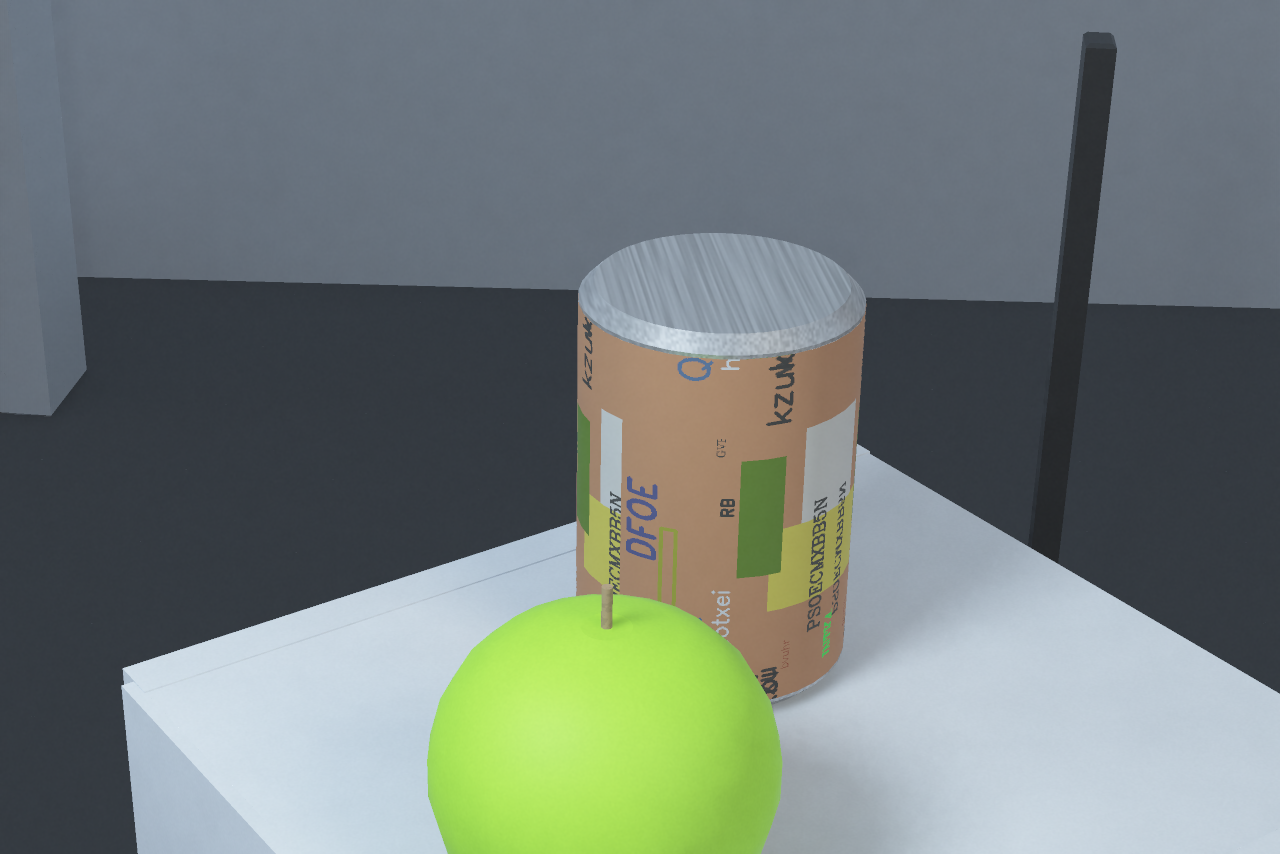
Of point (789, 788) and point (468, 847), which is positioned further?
point (789, 788)

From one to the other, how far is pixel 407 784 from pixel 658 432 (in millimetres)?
109

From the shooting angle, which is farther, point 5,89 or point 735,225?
point 735,225

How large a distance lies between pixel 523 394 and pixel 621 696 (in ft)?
10.14

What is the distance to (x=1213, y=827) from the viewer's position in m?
0.57

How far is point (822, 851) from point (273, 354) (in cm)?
320.2

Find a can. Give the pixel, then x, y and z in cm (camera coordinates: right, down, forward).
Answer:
(723, 441), at (2.1, 0.4, 56.9)

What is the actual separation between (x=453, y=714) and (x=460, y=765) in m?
0.01

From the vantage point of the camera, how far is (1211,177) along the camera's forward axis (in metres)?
3.83

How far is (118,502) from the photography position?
3.24 m

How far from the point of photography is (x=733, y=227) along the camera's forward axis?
3887mm

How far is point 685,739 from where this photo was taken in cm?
48.9

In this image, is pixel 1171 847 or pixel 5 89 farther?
pixel 5 89

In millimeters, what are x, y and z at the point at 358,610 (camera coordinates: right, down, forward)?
(-80, 52, 652)

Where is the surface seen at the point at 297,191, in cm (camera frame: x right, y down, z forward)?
(-57.7, -39.7, 387.7)

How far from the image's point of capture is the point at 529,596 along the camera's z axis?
0.66 m

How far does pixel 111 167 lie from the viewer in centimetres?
386.5

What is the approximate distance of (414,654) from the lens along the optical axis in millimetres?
633
